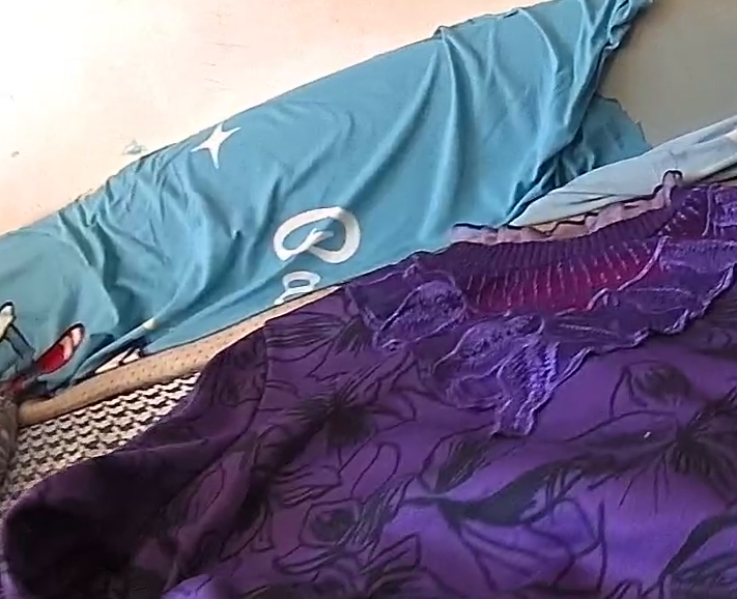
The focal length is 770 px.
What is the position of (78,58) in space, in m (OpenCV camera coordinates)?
(-0.307, -0.256, 0.737)

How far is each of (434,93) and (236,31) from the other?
9.12 inches

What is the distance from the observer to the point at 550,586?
0.24 m

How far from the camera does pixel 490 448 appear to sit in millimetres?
313

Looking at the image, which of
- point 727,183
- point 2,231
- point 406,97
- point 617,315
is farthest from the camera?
point 2,231

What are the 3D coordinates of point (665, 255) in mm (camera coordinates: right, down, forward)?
(165, -28, 414)

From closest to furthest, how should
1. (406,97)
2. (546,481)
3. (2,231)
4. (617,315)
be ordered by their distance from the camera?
(546,481) → (617,315) → (406,97) → (2,231)

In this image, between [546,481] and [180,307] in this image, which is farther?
[180,307]

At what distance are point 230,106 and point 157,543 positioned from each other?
448 mm

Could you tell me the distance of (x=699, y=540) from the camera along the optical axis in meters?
0.21

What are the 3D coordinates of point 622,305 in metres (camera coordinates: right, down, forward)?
(0.134, 0.001, 0.395)

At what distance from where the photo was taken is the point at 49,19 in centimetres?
72.7

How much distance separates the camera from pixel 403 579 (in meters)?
0.28

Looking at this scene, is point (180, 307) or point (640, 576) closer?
point (640, 576)

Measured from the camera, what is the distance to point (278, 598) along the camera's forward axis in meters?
0.30

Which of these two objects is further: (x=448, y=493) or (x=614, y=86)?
(x=614, y=86)

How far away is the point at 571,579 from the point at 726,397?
4.04 inches

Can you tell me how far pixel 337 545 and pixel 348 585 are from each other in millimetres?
28

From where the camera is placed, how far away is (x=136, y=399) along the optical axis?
0.65m

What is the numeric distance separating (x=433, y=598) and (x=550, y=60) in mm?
384

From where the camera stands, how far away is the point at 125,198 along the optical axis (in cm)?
68.2

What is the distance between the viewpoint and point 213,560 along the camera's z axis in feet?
1.20

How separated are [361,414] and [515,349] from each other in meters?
0.09
